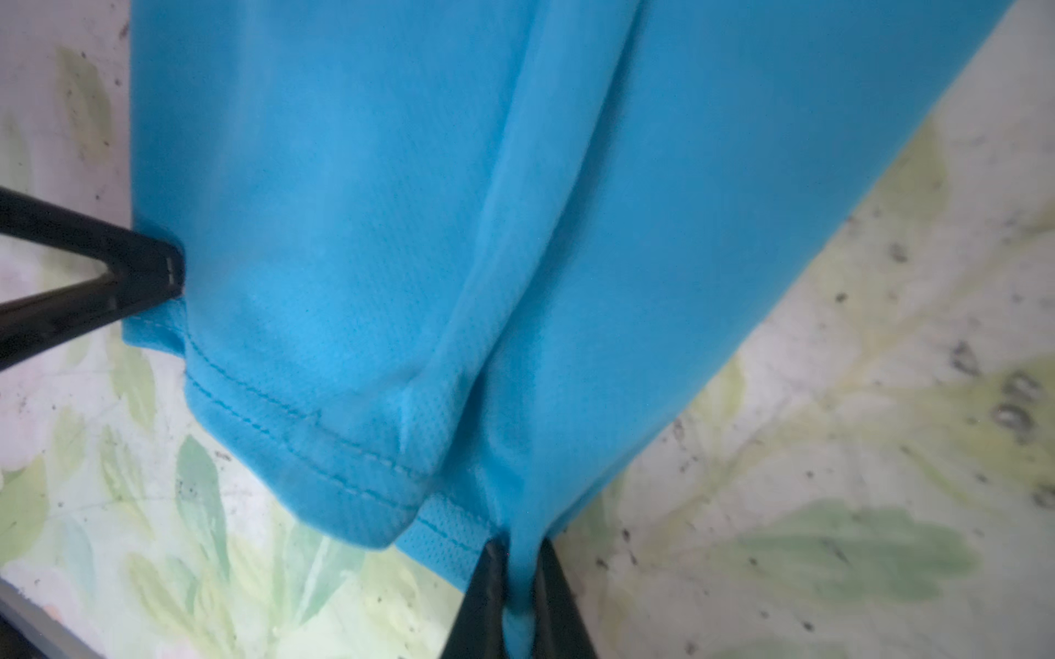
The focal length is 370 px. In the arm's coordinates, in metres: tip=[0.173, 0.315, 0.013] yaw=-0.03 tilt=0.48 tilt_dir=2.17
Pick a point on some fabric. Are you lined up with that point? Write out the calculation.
Fabric: at (470, 200)
Going straight down, the gripper lands at: (519, 547)
Offset right in the image ~ -0.009 m
Offset up in the image ~ 0.083 m
Image right, in the arm's axes = (cos(yaw), sin(yaw)) = (cos(-0.03), sin(-0.03)) = (1.000, -0.030)
Image up, in the arm's axes = (-sin(yaw), cos(yaw)) = (0.030, 1.000)
Move = offset right * image right + offset up * image up = -0.009 * (1.000, -0.030) + 0.083 * (0.030, 1.000) = (-0.007, 0.083) m
Target = tip + move = (0.173, 0.315) + (-0.007, 0.083) = (0.166, 0.398) m
Length of the move = sqrt((-0.007)**2 + 0.083**2) = 0.083 m
Lined up (within 0.02 m)? 0.083 >= 0.02, so no
